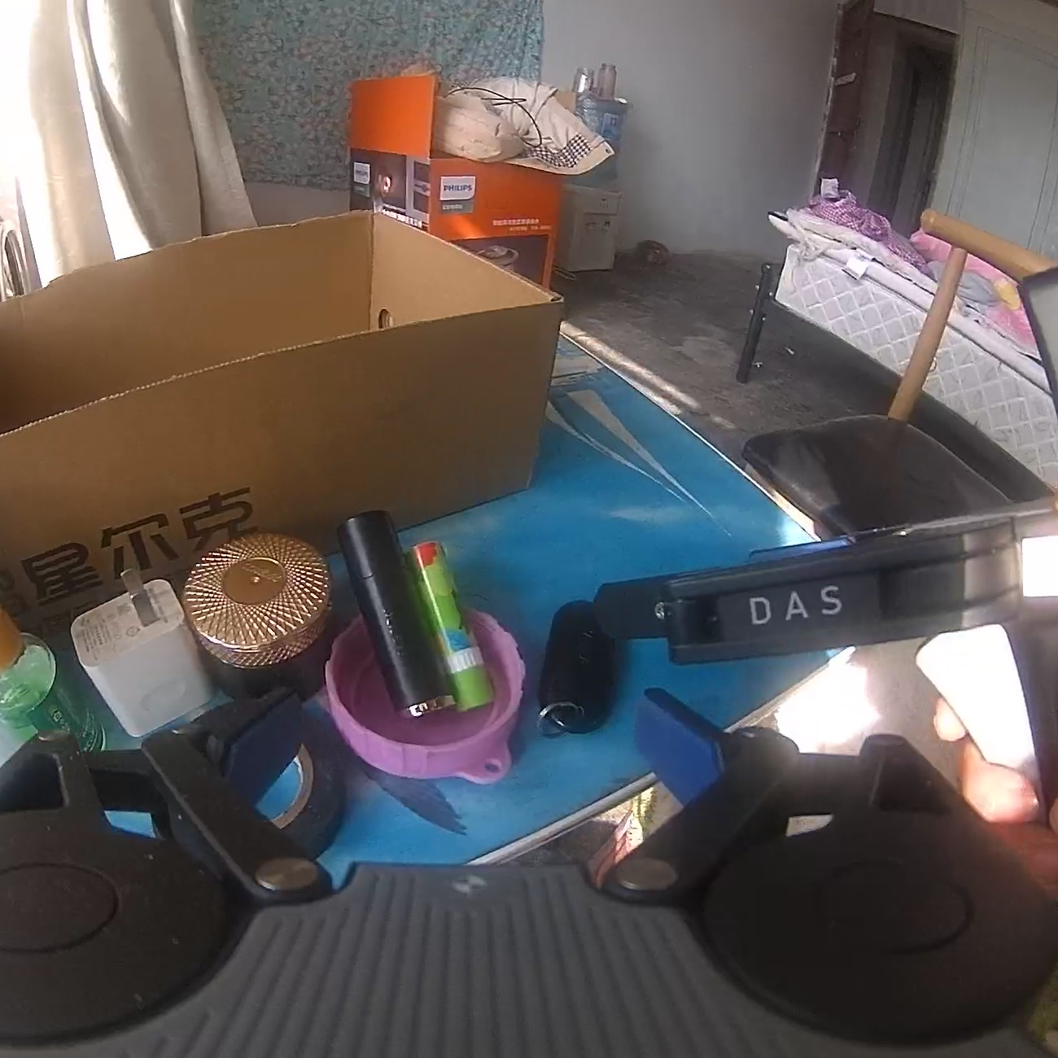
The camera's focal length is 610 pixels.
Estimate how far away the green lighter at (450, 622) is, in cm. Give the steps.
True size ≈ 6.8 cm
Edges: (425, 542), (477, 707)
Size in the image = √((477 - 425)² + (707 - 542)²) = 173 px
Distance = focal length × true size / size in the image = 610 × 6.8 / 173 = 24.0 cm
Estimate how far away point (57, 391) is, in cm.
34.4
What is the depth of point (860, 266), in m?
1.110
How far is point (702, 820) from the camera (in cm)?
7.0
